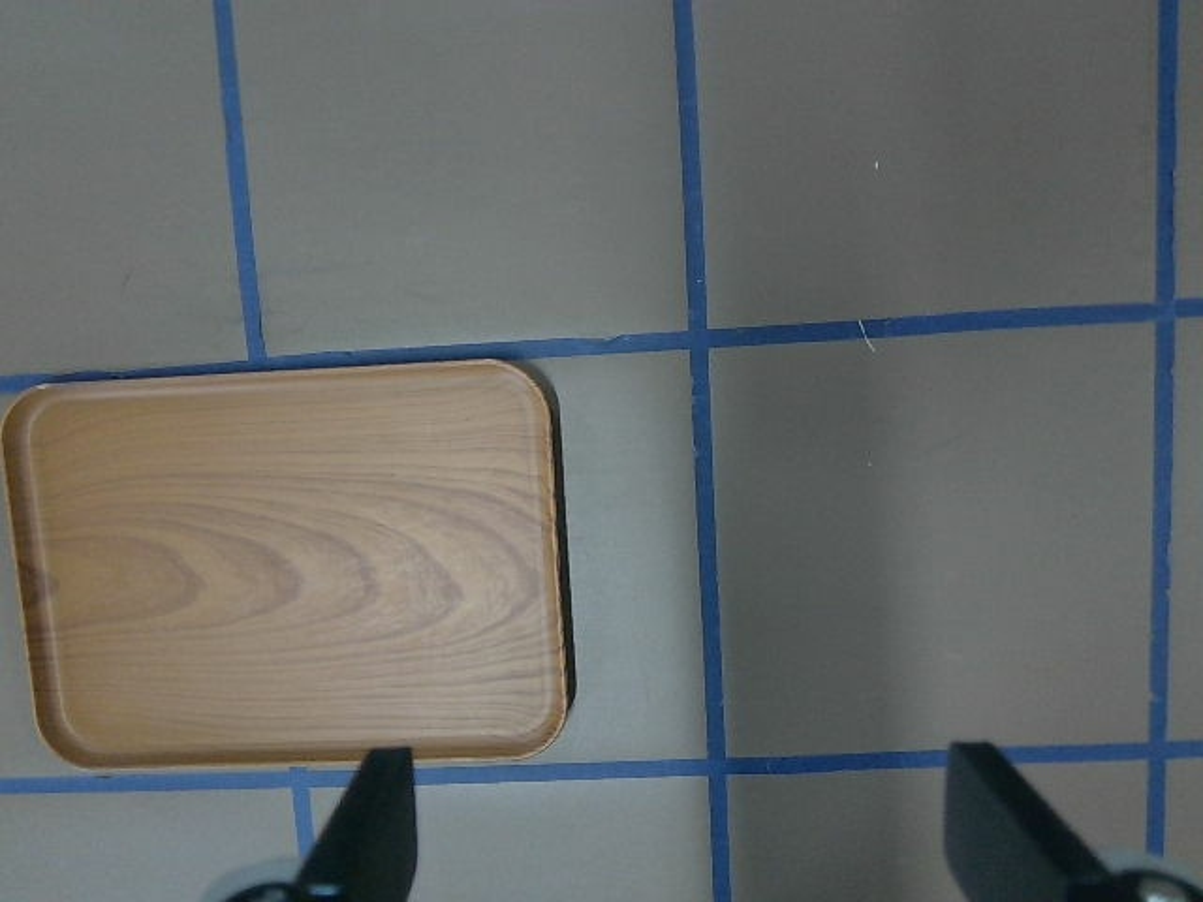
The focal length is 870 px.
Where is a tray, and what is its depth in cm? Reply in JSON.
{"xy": [277, 564], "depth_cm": 49.6}
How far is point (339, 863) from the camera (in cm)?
11.3
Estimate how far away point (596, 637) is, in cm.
49.3
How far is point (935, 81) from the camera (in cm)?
44.9
